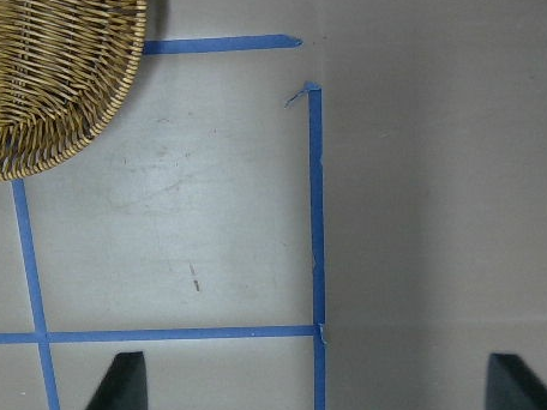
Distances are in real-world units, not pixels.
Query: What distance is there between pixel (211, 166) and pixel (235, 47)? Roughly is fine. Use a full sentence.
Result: Measured in 3D, the distance from pixel (211, 166) to pixel (235, 47) is 9 centimetres.
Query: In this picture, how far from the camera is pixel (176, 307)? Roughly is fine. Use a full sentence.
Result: The camera's distance to pixel (176, 307) comes out to 46 centimetres.
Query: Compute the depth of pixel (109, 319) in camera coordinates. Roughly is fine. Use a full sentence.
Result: The picture puts pixel (109, 319) at a depth of 47 centimetres.
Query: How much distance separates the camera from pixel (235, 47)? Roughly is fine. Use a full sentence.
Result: Judging by eye, pixel (235, 47) is 41 centimetres from the camera.
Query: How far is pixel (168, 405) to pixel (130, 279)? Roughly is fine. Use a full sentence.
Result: The segment joining pixel (168, 405) and pixel (130, 279) has a length of 12 centimetres.
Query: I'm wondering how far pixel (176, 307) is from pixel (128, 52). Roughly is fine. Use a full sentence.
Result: distance from pixel (128, 52) to pixel (176, 307) is roughly 21 centimetres
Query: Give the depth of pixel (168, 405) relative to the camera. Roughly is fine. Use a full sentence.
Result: In this image, the depth of pixel (168, 405) is roughly 49 centimetres.
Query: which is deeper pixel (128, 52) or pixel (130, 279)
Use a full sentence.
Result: Given pixel (128, 52) and pixel (130, 279), the farther one from the lens is pixel (130, 279).
